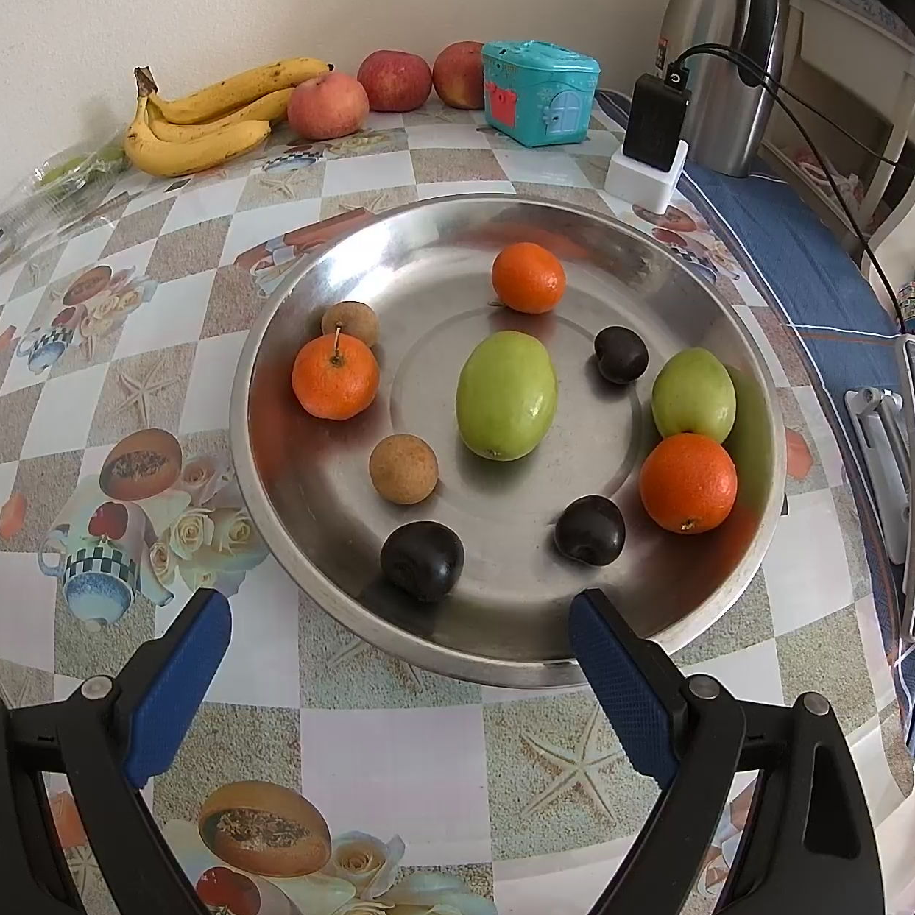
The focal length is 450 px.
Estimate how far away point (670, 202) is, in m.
0.251
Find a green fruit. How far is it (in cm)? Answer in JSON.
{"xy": [506, 391], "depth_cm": 15.2}
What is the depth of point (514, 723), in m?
0.136
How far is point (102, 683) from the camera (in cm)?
6.7
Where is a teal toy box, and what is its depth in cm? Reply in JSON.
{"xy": [547, 111], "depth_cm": 25.1}
